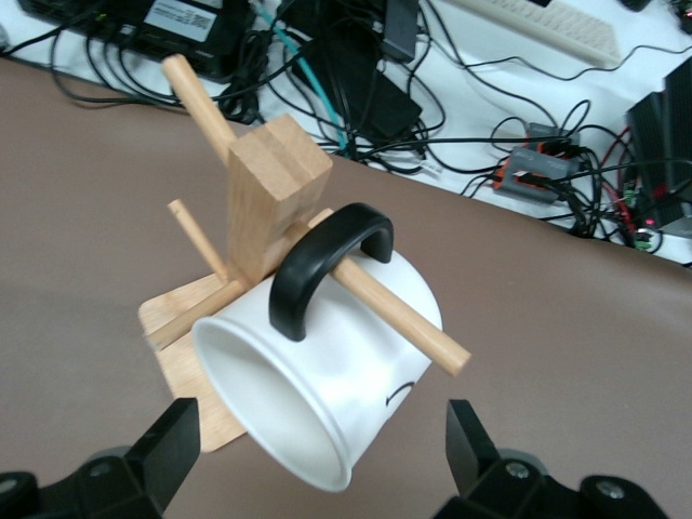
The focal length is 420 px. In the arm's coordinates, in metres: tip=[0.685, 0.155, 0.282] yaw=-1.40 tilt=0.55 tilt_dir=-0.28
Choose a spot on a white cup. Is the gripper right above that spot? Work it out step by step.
White cup: pixel (314, 399)
Spot straight below the gripper: (323, 422)
Offset right in the picture ≈ -0.006 m
Offset up in the picture ≈ 0.007 m
Picture right, in the arm's axes = (cos(yaw), sin(yaw)) = (cos(-1.40), sin(-1.40)) = (0.170, -0.985)
Picture up, in the arm's axes = (-sin(yaw), cos(yaw)) = (0.985, 0.170)
Move = offset right × picture right + offset up × picture up = -0.006 × (0.170, -0.985) + 0.007 × (0.985, 0.170) = (0.006, 0.007) m
New position = tip + move = (0.685, 0.155) + (0.006, 0.007) = (0.691, 0.162) m
Distance to move = √(0.006² + 0.007²) = 0.009 m
Lined up (within 0.02 m)? 0.009 < 0.02, so yes
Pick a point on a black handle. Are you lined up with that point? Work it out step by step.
Black handle: pixel (357, 224)
Spot straight below the gripper: (323, 422)
Offset right in the picture ≈ 0.004 m
Offset up in the picture ≈ 0.067 m
Picture right, in the arm's axes = (cos(yaw), sin(yaw)) = (cos(-1.40), sin(-1.40)) = (0.170, -0.985)
Picture up, in the arm's axes = (-sin(yaw), cos(yaw)) = (0.985, 0.170)
Move = offset right × picture right + offset up × picture up = 0.004 × (0.170, -0.985) + 0.067 × (0.985, 0.170) = (0.067, 0.007) m
New position = tip + move = (0.685, 0.155) + (0.067, 0.007) = (0.752, 0.162) m
Distance to move = √(0.067² + 0.007²) = 0.067 m
Lined up (within 0.02 m)? 0.067 ≥ 0.02, so no
